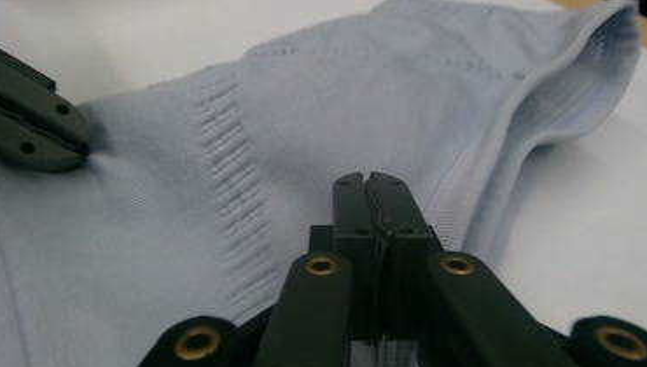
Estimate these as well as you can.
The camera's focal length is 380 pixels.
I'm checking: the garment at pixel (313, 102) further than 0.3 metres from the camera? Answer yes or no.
No
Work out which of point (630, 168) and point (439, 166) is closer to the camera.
Point (439, 166)
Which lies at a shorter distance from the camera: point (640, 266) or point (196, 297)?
Point (196, 297)
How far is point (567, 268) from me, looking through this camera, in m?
Roughly 0.150 metres
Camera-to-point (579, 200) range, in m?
Roughly 0.172 metres
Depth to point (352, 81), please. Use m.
Roughly 0.162 metres
